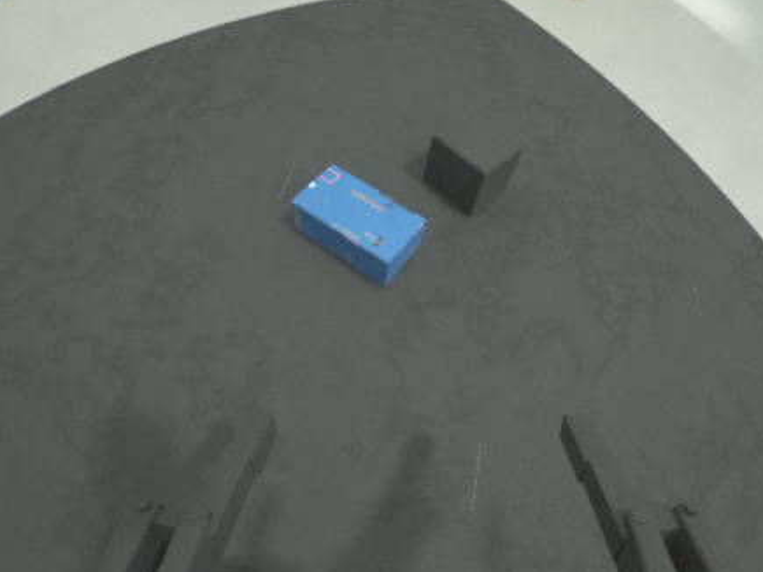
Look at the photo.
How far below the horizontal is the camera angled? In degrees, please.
60 degrees
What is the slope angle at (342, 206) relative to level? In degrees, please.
0 degrees
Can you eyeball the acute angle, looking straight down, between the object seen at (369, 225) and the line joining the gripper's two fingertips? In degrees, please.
33 degrees
